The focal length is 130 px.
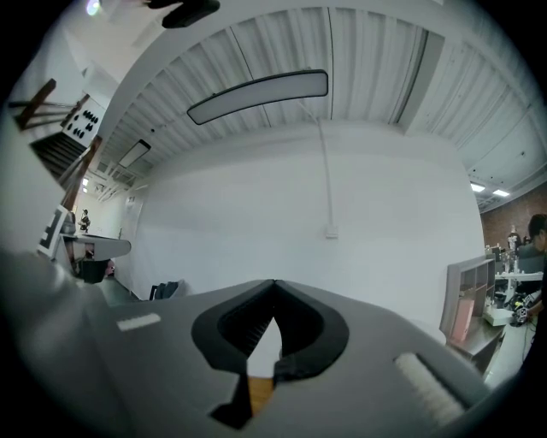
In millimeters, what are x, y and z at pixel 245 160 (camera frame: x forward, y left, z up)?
(1249, 319, 587)

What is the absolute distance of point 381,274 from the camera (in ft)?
2.30

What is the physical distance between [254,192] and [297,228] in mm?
501

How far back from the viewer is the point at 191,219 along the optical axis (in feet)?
4.01

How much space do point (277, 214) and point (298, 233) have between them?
0.23 meters

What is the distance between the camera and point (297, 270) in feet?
2.80

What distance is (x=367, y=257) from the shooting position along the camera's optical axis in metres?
0.76

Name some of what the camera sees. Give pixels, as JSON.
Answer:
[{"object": "drawer", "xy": [259, 394]}]

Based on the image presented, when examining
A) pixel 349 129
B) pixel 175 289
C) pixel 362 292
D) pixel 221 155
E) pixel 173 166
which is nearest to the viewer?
pixel 362 292

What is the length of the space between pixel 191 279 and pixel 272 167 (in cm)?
132.3

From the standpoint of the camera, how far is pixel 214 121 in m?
1.23

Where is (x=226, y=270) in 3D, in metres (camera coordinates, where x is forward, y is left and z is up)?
(0.976, 0.409, -0.443)

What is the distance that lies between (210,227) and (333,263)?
42.63 inches

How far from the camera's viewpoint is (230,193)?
3.855 ft

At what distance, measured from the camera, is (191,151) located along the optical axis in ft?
5.27

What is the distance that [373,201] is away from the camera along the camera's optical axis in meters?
0.85

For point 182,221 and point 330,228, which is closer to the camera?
point 330,228

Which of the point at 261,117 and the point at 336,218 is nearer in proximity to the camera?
the point at 336,218
